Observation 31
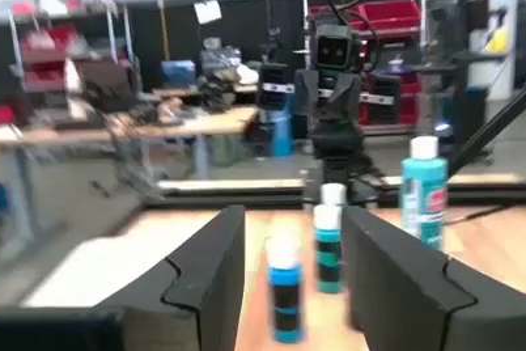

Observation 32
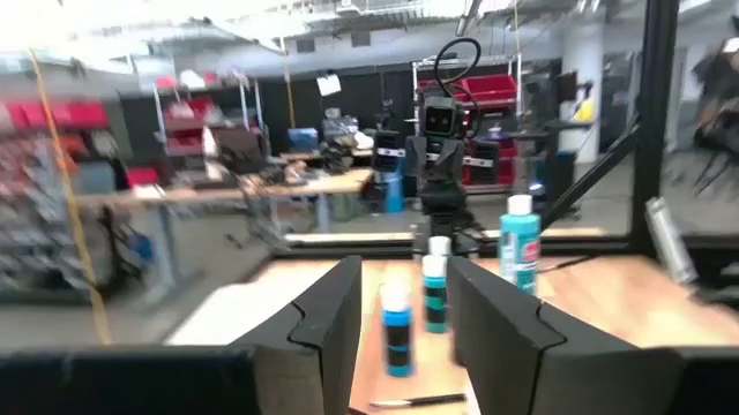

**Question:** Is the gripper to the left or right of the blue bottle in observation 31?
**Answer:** Left.

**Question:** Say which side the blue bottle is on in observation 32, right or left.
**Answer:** Right.

